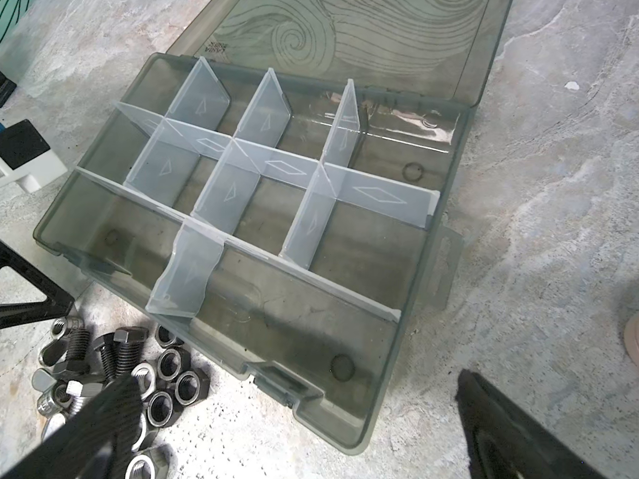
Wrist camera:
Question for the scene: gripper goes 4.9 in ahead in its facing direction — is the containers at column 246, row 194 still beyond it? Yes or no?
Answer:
yes
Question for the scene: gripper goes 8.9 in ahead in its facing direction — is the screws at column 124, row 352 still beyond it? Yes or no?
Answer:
no
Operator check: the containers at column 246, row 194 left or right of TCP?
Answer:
left
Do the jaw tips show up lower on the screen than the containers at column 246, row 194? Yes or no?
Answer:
yes
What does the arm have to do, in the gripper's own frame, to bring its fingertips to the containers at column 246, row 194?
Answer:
left: 1.5 in, down: 0.9 in and forward: 7.2 in
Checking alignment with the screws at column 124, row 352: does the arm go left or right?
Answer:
left
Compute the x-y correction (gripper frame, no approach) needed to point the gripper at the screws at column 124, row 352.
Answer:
left: 5.0 in and down: 4.5 in
